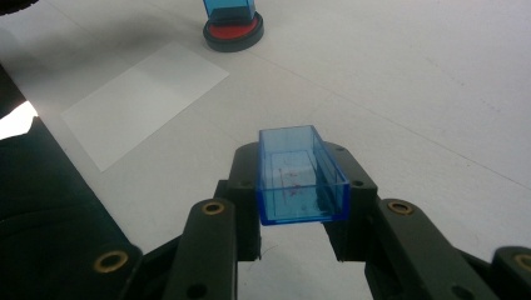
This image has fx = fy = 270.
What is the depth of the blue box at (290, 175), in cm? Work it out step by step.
Real size ≈ 2.5 cm
Edges: (258, 177), (340, 172)
Size in pixels = √((340 − 258)² + (177 − 172)²) = 82 px
Depth = focal length × real size ÷ size in pixels = 270 × 2.5 ÷ 82 = 8.2 cm
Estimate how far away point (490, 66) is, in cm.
23.6
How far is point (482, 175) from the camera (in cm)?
18.3
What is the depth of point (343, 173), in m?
0.080
